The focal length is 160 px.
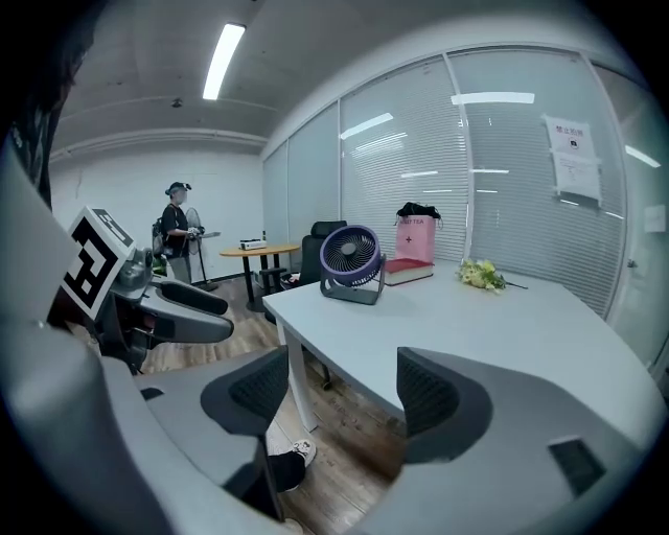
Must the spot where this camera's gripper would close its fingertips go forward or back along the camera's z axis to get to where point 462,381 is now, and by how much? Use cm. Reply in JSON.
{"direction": "back", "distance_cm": 6.5}

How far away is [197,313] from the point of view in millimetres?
121

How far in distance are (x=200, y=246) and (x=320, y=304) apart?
321.0 cm

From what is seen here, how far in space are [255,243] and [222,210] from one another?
1837 mm

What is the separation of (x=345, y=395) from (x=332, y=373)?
194 millimetres

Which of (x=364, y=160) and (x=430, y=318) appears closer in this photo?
(x=430, y=318)

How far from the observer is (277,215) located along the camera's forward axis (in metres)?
2.59

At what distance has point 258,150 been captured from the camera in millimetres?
2740

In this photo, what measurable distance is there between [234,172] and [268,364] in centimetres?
383.4

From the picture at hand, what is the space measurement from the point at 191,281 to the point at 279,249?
2.28 metres

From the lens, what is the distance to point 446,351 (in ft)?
0.69

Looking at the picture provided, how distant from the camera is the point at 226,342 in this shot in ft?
4.09

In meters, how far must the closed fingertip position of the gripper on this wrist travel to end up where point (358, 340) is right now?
0.17

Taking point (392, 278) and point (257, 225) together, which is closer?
point (392, 278)

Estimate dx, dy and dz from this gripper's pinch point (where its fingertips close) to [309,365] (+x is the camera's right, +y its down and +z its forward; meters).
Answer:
(-0.203, 0.650, 0.971)

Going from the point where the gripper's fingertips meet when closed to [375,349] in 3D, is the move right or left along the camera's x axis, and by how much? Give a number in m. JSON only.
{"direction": "right", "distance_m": 0.068}

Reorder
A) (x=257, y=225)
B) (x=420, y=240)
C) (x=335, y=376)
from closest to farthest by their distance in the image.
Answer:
(x=420, y=240)
(x=335, y=376)
(x=257, y=225)

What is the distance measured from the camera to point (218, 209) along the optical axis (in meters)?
2.55

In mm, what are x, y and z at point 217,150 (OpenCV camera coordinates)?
(-2377, -2399, 2220)

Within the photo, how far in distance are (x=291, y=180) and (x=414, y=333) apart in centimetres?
248.0

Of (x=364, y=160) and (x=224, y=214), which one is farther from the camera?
(x=224, y=214)

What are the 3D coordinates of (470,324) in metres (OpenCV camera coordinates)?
(0.286, 0.113, 0.271)

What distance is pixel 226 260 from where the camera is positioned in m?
2.85

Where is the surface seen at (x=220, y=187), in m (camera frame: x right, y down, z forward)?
(-2.312, -1.655, 2.458)

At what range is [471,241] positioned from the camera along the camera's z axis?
0.79 metres

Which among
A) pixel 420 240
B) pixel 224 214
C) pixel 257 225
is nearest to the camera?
pixel 420 240

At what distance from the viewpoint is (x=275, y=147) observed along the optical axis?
2292 millimetres
